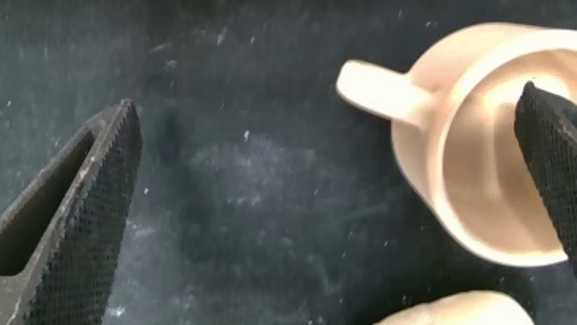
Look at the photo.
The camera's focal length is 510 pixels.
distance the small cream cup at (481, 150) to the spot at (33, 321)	0.113 metres.
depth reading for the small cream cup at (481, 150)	0.139 metres.
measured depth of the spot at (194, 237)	0.154 metres.
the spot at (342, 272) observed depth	0.161 metres.
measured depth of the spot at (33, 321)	0.072 metres.
